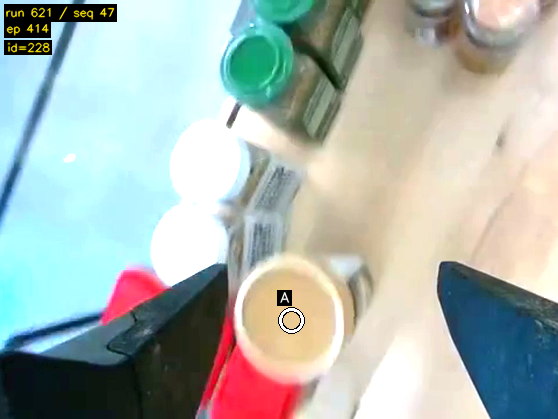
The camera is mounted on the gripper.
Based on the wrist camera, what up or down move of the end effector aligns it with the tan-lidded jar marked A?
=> 57 mm down
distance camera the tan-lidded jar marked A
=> 184 mm
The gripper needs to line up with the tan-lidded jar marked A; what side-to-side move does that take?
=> 12 mm left
